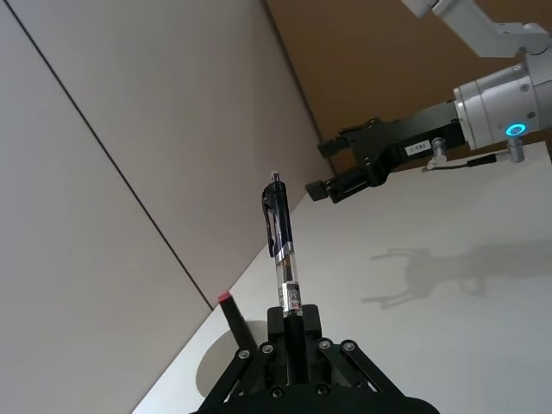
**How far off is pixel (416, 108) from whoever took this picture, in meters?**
0.753

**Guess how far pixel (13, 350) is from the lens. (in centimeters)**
36.5

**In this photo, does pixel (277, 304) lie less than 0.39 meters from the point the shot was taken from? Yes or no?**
no

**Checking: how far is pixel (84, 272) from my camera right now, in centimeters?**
43.2

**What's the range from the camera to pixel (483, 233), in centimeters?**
50.2

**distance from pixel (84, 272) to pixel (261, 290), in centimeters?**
27.4

